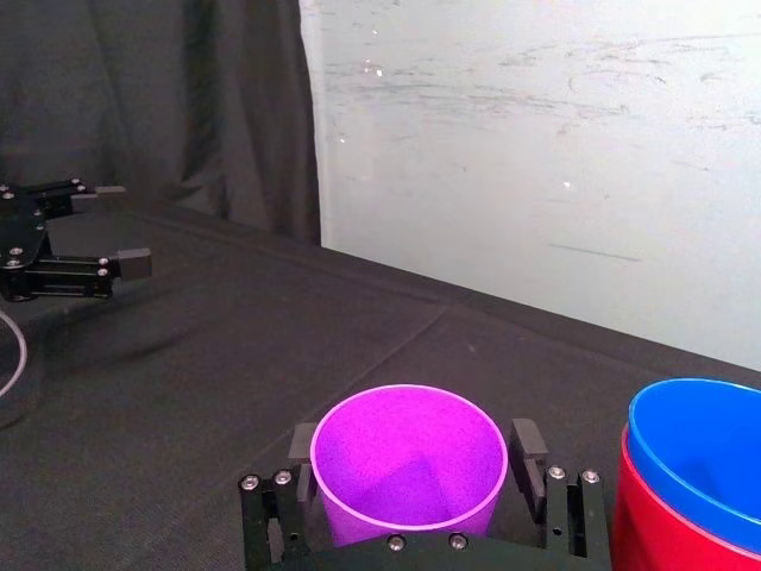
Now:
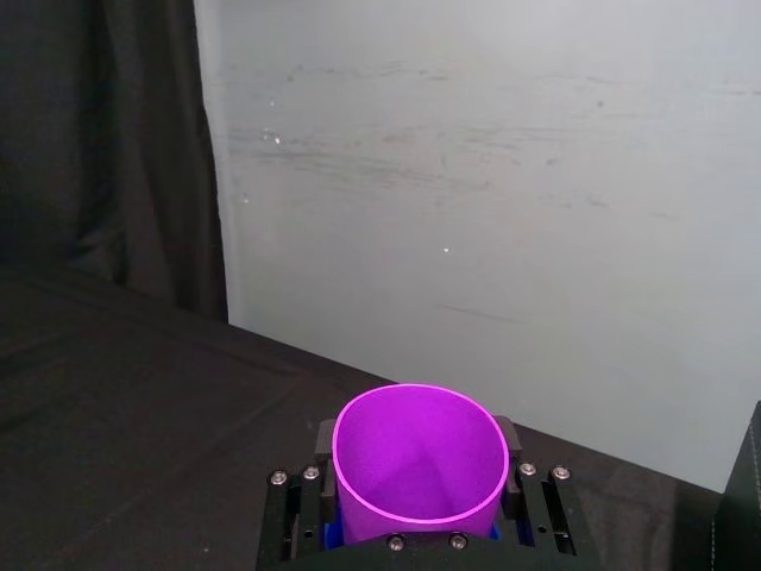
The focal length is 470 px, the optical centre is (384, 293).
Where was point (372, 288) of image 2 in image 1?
[478, 228]
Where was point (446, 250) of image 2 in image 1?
[568, 184]
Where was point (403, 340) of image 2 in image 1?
[510, 283]
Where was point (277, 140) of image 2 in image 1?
[379, 73]
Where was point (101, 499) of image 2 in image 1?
[284, 409]
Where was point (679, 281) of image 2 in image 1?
out of view
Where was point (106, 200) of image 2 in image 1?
[208, 140]
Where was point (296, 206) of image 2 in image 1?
[397, 143]
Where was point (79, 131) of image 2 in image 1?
[184, 67]
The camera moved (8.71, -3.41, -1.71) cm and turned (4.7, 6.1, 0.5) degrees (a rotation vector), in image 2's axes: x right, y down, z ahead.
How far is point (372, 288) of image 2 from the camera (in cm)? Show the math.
Same point in image 1: (478, 228)
Lens distortion: small
Without the rotation = (478, 228) rotated by (-4.7, -6.1, -0.5) degrees = (426, 267)
Parallax in x = 426 − 372 = 54 px
Pixels from centre = 426 − 384 = 42 px
Depth = (focal length × move right − pixels from centre × move ahead) ÷ parallax = (470 × 8.71 − 42 × (-1.71)) ÷ 54 = (4093.7 − (-71.82)) ÷ 54 = 4165.52 ÷ 54 = 77.1 cm
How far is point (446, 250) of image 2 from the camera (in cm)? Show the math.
Same point in image 1: (568, 184)
Lens distortion: small
Without the rotation = (568, 184) rotated by (-4.7, -6.1, -0.5) degrees = (509, 226)
Parallax in x = 509 − 446 = 63 px
Pixels from centre = 509 − 384 = 125 px
Depth = (focal length × move right − pixels from centre × move ahead) ÷ parallax = (470 × 8.71 − 125 × (-1.71)) ÷ 63 = (4093.7 − (-213.75)) ÷ 63 = 4307.45 ÷ 63 = 68.4 cm
